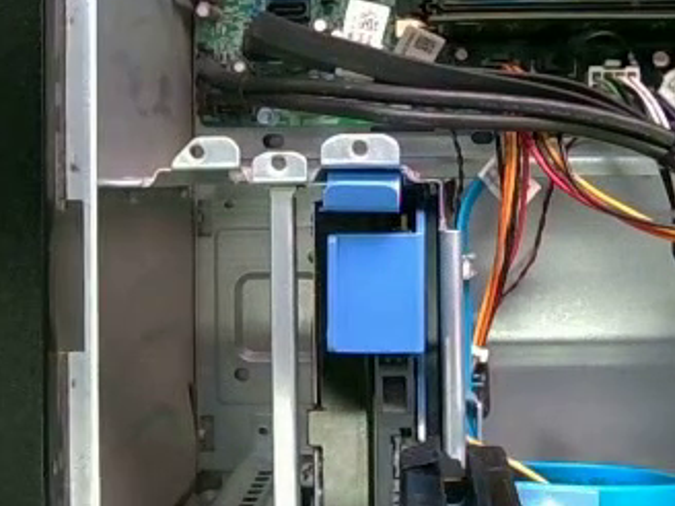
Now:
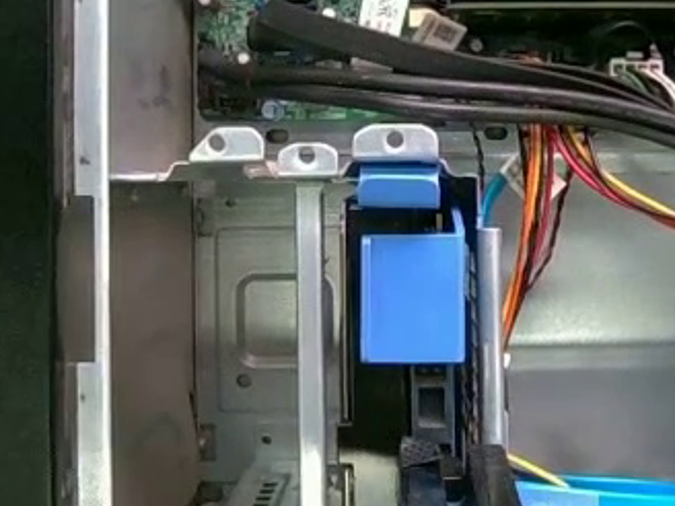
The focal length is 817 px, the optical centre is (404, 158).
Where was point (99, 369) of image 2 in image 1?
[89, 360]
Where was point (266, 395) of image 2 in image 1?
[263, 389]
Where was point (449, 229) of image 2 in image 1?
[411, 230]
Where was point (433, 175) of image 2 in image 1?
[394, 181]
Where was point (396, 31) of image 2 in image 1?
[377, 43]
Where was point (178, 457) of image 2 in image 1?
[177, 446]
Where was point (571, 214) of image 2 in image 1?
[555, 216]
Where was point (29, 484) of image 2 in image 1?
[24, 461]
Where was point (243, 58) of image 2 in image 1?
[239, 67]
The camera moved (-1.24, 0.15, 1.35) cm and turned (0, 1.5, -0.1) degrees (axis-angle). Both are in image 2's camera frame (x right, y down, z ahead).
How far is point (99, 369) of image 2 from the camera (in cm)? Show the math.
Same point in image 1: (89, 360)
Lens distortion: small
Without the rotation = (89, 360) rotated by (0, -1.5, 0.1) degrees = (64, 362)
Disparity in x = 64 − 99 = -35 px
Pixels from centre = 64 − 404 = -340 px
Depth = (focal length × move right − pixels from centre × move ahead) ÷ disparity = (817 × (-1.24) − (-340) × 1.35) ÷ (-35) = (-1013.08 − (-459)) ÷ (-35) = -554.08 ÷ (-35) = 15.8 cm
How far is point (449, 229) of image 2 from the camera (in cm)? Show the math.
Same point in image 1: (411, 230)
Lens distortion: small
Without the rotation = (411, 230) rotated by (0, -1.5, 0.1) degrees = (389, 230)
Disparity in x = 389 − 449 = -60 px
Pixels from centre = 389 − 404 = -15 px
Depth = (focal length × move right − pixels from centre × move ahead) ÷ disparity = (817 × (-1.24) − (-15) × 1.35) ÷ (-60) = (-1013.08 − (-20.25)) ÷ (-60) = -992.83 ÷ (-60) = 16.5 cm
